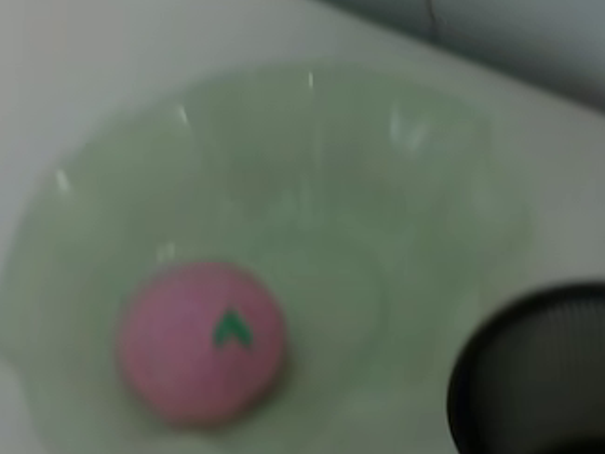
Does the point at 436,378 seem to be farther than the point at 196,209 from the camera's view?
No

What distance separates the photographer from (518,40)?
56.7cm

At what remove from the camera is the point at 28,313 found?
459 millimetres

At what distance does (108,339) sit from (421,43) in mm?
231

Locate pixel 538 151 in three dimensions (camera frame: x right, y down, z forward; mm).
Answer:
(108, -35, 518)

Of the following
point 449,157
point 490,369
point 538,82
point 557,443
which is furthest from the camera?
point 538,82

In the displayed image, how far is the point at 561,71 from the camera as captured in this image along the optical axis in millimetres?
557

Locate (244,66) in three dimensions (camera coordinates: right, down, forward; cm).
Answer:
(-3.1, -8.6, 61.0)

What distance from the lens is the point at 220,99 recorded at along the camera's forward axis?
51.6 cm

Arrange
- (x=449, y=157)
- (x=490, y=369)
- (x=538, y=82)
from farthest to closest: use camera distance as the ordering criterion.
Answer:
1. (x=538, y=82)
2. (x=449, y=157)
3. (x=490, y=369)

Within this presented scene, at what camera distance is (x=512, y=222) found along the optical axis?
44.0 centimetres

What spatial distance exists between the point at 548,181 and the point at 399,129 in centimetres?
7.2

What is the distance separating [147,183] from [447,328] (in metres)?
0.153

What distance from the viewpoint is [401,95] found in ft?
1.614

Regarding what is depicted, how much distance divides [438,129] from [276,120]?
0.078 meters

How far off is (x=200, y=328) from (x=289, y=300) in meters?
0.074

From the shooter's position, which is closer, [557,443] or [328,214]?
[557,443]

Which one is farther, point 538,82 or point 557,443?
point 538,82

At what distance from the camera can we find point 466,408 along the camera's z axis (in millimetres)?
321

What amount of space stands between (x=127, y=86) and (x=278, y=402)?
0.240m

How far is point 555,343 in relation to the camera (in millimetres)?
348

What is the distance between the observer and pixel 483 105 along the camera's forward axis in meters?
0.545

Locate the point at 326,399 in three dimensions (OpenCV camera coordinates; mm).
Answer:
(10, 70, 454)
